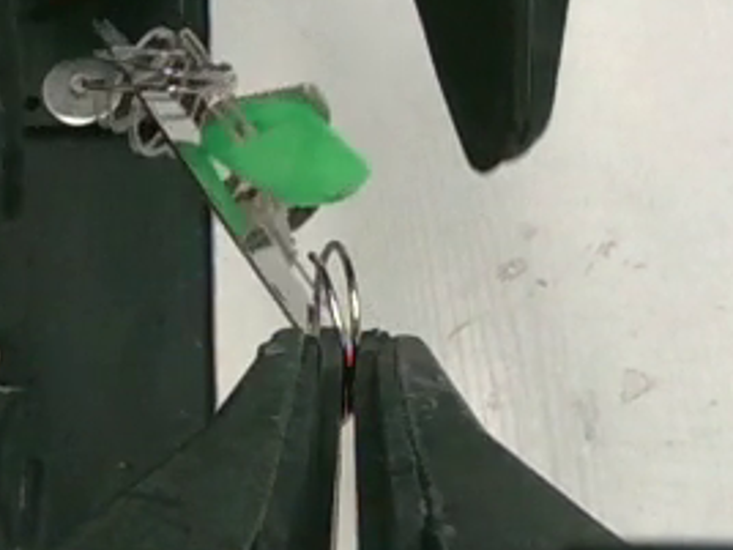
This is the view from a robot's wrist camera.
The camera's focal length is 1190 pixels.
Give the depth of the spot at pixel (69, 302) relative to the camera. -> around 41.4 centimetres
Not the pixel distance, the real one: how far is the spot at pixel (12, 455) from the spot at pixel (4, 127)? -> around 29.5 centimetres
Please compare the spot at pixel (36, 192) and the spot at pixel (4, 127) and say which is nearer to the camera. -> the spot at pixel (4, 127)
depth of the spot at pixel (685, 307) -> around 43.3 centimetres
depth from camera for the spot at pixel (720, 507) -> around 40.3 centimetres
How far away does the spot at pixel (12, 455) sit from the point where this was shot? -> around 39.2 centimetres
